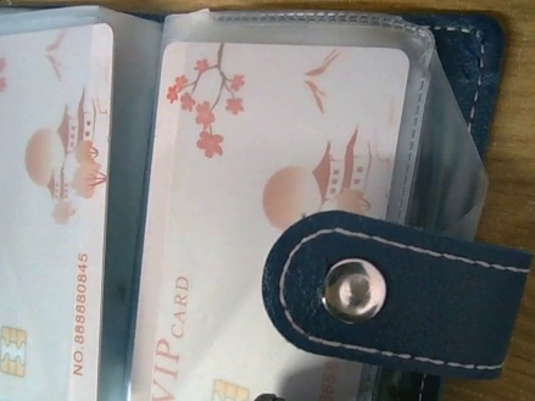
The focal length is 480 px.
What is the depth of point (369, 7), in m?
0.10
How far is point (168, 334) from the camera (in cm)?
10.2
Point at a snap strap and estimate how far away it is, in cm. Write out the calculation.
Position in the image: (429, 298)
Edge pixels: (263, 268), (514, 323)
Apparent span = sqrt((514 - 263)^2 + (323 - 268)^2) = 257 px
Physical span ≈ 4.1 cm
Depth = focal length * physical span / apparent span = 480 * 4.1 / 257 = 7.7 cm
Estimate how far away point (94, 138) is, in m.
0.10
